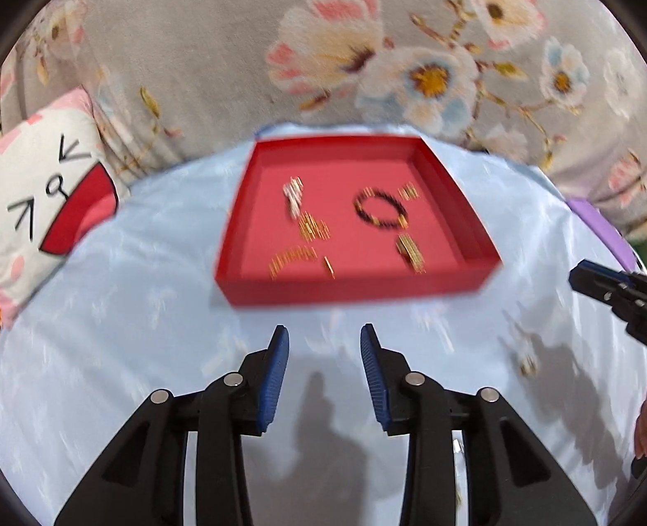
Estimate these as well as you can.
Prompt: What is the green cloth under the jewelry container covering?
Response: The cloth under the container is light blue, not green, and what it covers can't be made out for certain.

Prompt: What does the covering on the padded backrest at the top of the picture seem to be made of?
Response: It seems to be made of woven fabric with a floral print.

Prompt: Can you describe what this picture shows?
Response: Black clamp-like grippers with blue tips are near an open container holding several pieces of jewelry, set on a light blue cloth in front of a floral-patterned backrest, with a cartoon-face cushion to the left.

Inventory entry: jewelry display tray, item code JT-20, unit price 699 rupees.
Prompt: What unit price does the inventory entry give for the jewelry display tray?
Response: The unit price is 699 rupees.

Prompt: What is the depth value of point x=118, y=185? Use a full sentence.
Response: The camera sees point x=118, y=185 at a depth of 13.7 inches.

